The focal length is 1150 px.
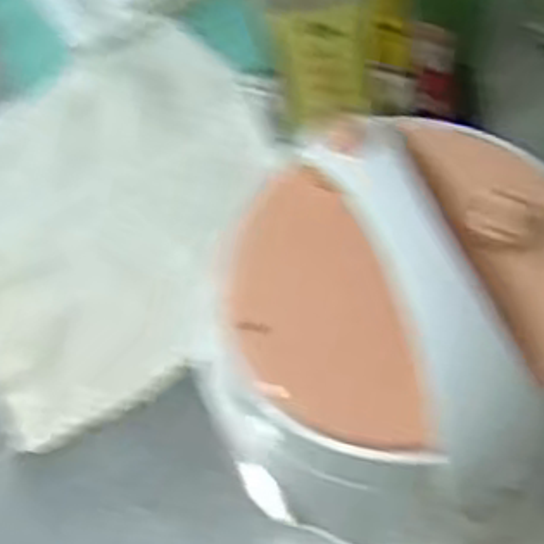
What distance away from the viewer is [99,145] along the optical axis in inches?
36.08

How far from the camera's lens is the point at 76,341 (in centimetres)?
84.8

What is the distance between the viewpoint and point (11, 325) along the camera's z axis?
0.84 meters

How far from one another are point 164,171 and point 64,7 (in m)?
0.17

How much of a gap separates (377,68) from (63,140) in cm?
25.5

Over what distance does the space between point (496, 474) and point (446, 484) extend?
2.6cm

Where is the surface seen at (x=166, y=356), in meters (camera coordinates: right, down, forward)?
(-0.077, 0.063, 0.860)

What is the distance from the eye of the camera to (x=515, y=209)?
597mm

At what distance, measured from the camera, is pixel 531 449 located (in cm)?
57.5

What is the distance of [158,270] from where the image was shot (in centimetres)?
89.0

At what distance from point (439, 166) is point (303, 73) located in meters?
0.21

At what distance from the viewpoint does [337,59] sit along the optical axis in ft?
2.57

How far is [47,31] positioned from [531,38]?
399 mm

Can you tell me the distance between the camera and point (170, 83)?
0.95 metres

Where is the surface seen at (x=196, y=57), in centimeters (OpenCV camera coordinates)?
(-6.1, -17.5, 96.3)

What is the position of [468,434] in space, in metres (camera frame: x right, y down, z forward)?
(0.099, 0.082, 0.569)

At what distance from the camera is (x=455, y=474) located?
1.885ft

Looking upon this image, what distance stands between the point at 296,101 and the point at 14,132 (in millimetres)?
241
